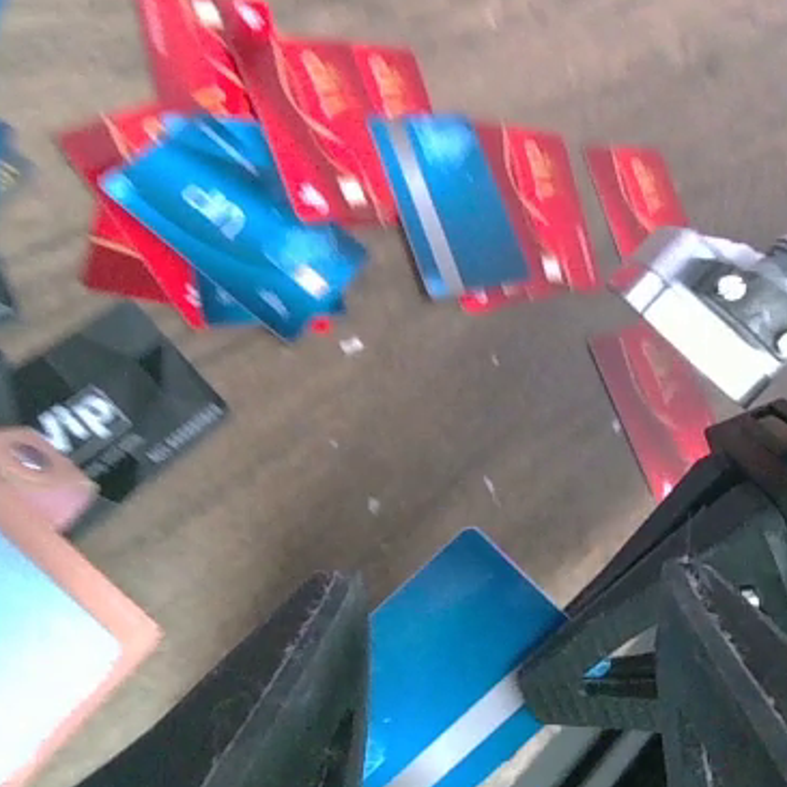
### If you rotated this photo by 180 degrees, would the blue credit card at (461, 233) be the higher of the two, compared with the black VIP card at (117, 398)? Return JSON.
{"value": "no"}

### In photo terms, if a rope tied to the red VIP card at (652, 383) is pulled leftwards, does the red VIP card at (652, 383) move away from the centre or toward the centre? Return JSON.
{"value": "toward the centre"}

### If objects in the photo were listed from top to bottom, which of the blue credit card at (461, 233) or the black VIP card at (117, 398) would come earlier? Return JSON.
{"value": "the blue credit card"}

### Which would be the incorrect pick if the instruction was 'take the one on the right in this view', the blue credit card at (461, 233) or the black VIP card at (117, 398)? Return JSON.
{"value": "the black VIP card"}

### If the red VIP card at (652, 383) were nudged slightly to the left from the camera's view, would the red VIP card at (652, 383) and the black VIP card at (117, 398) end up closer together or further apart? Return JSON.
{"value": "closer together"}

